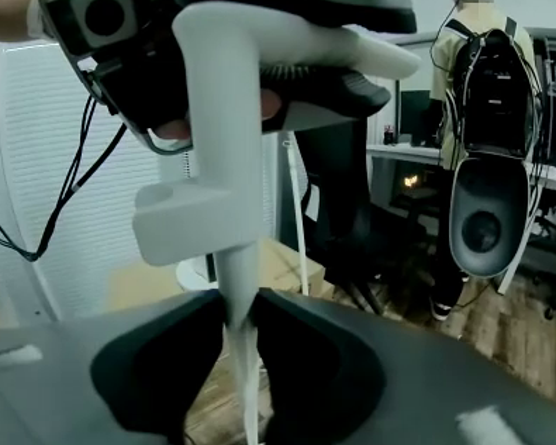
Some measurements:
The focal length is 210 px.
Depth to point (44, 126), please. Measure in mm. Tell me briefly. Looking through the camera, point (44, 126) is about 429 millimetres away.
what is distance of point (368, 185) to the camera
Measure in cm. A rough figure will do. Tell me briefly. In camera coordinates, point (368, 185) has a depth of 79 centimetres.
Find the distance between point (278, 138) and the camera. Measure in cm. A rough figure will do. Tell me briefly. The range from the camera to point (278, 138) is 110 centimetres.
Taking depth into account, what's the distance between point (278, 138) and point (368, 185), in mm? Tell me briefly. A straight line from point (278, 138) to point (368, 185) would be 556 millimetres long.
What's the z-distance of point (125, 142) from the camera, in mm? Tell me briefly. The depth of point (125, 142) is 639 millimetres.
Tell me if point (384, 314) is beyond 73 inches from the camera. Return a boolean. false
